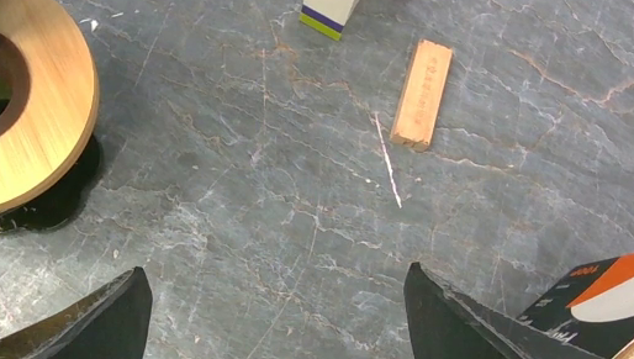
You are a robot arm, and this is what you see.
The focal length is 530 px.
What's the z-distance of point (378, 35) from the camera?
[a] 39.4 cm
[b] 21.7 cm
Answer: [a]
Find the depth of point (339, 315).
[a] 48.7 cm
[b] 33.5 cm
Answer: [b]
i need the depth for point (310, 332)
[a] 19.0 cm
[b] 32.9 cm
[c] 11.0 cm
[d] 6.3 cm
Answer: [b]
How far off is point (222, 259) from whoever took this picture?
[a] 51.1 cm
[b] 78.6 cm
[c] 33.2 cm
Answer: [c]
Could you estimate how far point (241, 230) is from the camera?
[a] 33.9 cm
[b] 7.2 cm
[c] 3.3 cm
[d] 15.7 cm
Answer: [a]
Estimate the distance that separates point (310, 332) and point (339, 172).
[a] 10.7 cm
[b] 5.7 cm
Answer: [a]
